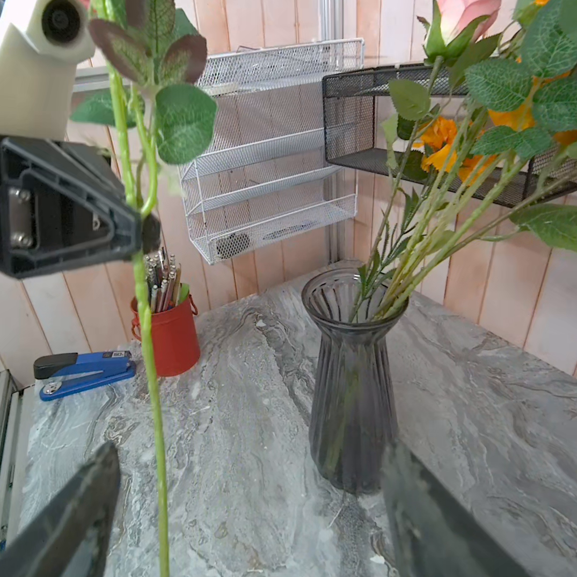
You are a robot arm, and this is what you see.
How far does the dark ribbed vase located at [351, 385] sit to either side of the jaws? right: 9 cm
How far past the fingertips, in the pointing direction, is the dark ribbed vase located at [351, 385]? 20 cm
